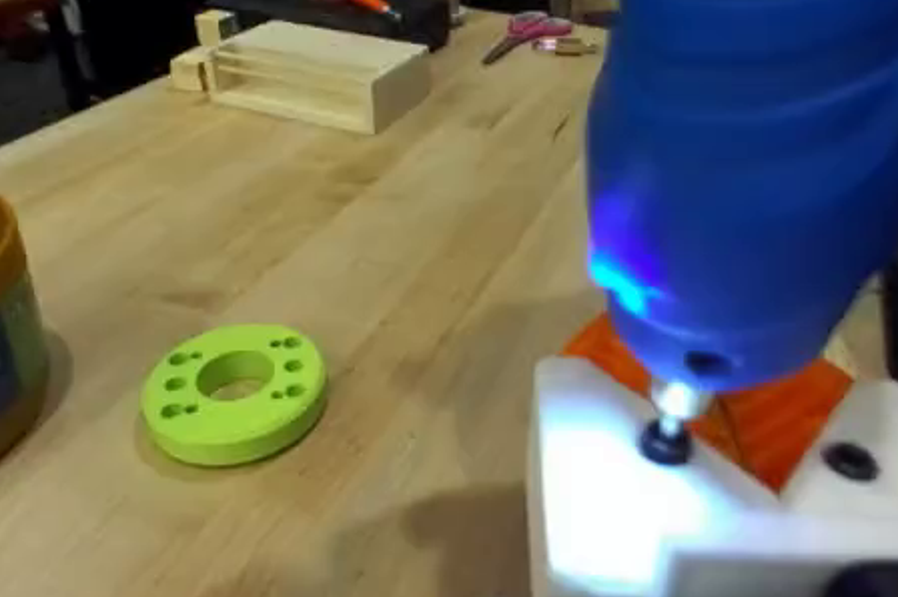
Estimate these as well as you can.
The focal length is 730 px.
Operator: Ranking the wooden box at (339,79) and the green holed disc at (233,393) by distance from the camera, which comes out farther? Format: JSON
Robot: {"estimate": "wooden box"}
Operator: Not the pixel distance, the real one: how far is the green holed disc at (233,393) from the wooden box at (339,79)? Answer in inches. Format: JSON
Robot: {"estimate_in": 14.4}
